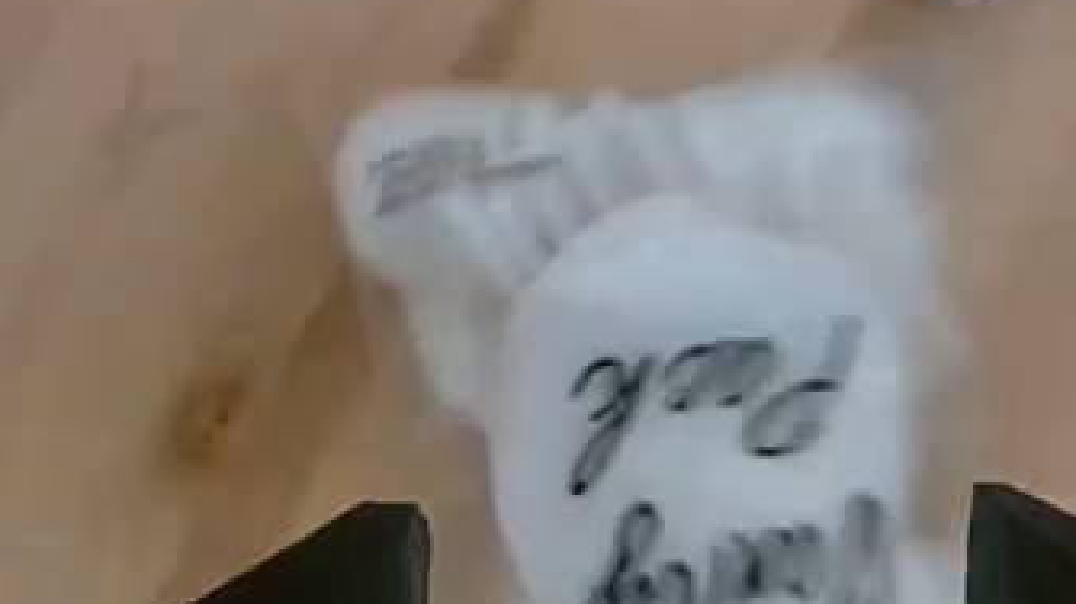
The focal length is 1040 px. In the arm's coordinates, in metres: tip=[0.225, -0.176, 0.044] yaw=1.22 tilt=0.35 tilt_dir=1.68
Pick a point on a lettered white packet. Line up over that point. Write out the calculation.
Lettered white packet: at (705, 506)
Where the gripper would land: (647, 480)
Error right in the image ≈ 0.008 m
Error up in the image ≈ -0.004 m
Image right, in the arm's axes = (cos(yaw), sin(yaw)) = (cos(1.22), sin(1.22)) = (0.344, 0.939)
Image up, in the arm's axes = (-sin(yaw), cos(yaw)) = (-0.939, 0.344)
Move = error right * image right + error up * image up = 0.008 * (0.344, 0.939) + (-0.004) * (-0.939, 0.344) = (0.007, 0.006) m
Goal = tip + move = (0.225, -0.176) + (0.007, 0.006) = (0.232, -0.170) m
Length of the move = sqrt(0.007^2 + 0.006^2) = 0.009 m
Lined up already (within 0.02 m)? 0.009 < 0.02, so yes
